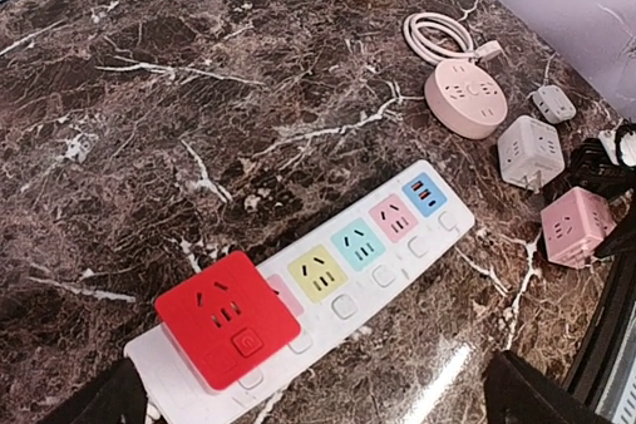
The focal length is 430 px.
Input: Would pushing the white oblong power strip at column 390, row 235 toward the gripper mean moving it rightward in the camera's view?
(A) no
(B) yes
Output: A
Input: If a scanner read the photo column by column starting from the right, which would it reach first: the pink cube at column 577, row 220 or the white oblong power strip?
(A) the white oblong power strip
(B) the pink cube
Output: B
